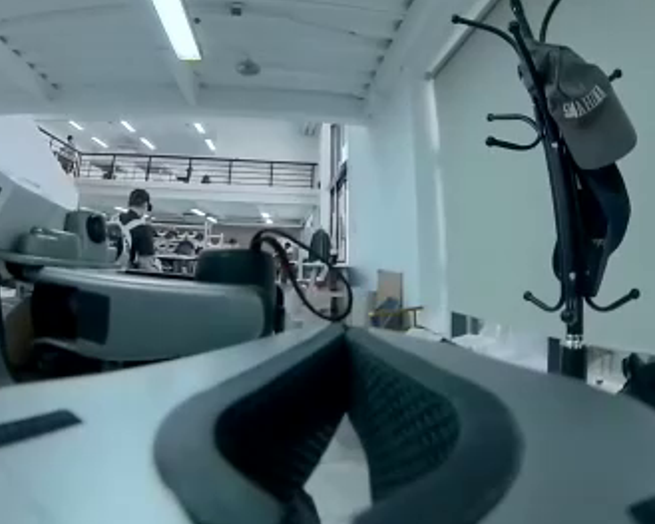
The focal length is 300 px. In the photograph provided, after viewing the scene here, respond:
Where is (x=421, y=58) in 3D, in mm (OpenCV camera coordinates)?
(709, -1531, 1871)

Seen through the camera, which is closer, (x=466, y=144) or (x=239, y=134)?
(x=466, y=144)

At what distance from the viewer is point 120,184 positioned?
11.941 ft

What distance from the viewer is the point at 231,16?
1.729 metres

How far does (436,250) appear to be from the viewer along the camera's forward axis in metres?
2.012

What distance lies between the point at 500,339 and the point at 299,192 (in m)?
2.641

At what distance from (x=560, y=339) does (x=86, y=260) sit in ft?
5.020

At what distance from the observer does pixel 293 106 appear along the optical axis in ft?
9.256

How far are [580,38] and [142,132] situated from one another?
429.3cm

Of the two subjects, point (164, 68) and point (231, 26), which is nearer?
point (231, 26)

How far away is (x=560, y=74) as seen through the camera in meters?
0.334

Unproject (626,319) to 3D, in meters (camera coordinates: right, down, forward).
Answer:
(1.006, 0.266, 0.781)

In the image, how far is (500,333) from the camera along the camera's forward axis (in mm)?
1604

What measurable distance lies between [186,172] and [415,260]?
10.091 feet

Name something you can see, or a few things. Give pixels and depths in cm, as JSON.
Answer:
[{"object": "rack", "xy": [580, 192], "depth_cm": 44.3}]

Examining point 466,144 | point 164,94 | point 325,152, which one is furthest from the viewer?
point 325,152

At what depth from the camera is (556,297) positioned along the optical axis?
3.650 ft

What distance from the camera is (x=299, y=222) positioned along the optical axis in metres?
3.653
